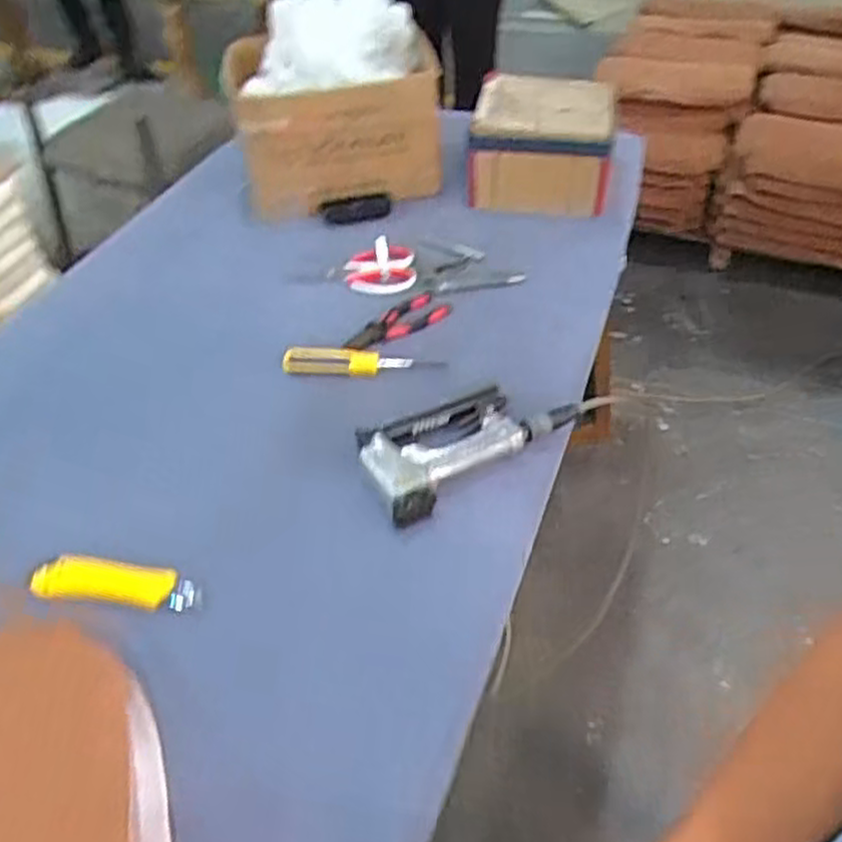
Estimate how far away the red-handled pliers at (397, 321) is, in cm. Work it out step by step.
Edge pixels: (344, 348), (446, 302)
Physical size across the view: about 14.5 cm
Apparent size = sqrt((446 - 344)^2 + (348 - 302)^2) = 112 px
Focal length: about 790 px
Distance from the camera = focal length * physical size / apparent size = 790 * 14.5 / 112 = 102.3 cm
